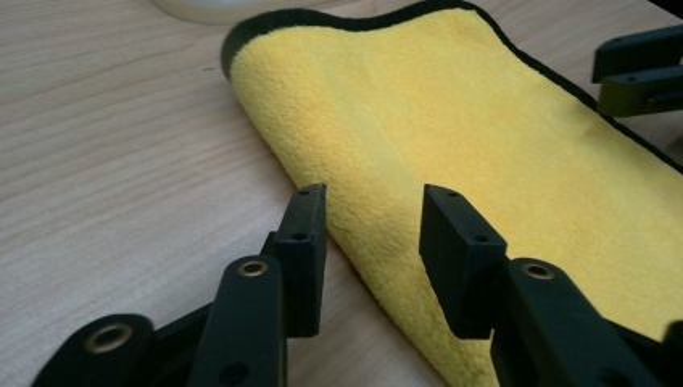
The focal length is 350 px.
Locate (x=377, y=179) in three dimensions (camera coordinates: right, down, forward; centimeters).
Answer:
(1.3, -0.5, 12.0)

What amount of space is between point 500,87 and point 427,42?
1.97 inches

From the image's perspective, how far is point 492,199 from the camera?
0.153 meters

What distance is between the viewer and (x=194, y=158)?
14.0cm

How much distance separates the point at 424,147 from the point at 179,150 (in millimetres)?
106

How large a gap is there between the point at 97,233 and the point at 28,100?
0.232 ft

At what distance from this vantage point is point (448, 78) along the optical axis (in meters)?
0.195

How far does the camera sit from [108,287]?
0.107 m

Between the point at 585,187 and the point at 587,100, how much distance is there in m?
0.079

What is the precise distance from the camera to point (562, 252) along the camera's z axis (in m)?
0.140

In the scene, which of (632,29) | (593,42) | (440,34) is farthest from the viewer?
(632,29)

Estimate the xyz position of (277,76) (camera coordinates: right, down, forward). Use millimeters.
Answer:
(-25, -46, 139)

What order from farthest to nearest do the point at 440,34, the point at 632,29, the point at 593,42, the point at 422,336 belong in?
the point at 632,29
the point at 593,42
the point at 440,34
the point at 422,336

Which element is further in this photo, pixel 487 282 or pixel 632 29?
pixel 632 29

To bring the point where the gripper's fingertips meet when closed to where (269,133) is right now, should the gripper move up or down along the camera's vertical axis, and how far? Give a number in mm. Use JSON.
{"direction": "up", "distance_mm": 31}

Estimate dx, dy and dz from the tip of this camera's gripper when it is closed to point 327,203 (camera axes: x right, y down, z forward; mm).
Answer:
(-15, -3, 8)

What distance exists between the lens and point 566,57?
0.261m

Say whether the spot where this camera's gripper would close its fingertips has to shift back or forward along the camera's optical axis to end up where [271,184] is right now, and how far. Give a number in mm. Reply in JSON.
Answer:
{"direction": "forward", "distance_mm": 27}

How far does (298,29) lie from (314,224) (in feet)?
0.351

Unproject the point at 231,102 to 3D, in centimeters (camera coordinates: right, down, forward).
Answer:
(-5.0, -4.2, 16.1)

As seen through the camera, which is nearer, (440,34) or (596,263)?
(596,263)

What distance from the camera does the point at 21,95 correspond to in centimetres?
13.9

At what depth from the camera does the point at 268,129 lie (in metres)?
0.142

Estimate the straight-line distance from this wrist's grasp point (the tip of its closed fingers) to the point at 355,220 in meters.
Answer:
0.006

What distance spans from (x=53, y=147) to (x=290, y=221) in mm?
111

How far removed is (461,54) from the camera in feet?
0.688

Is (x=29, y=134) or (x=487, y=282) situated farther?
(x=29, y=134)
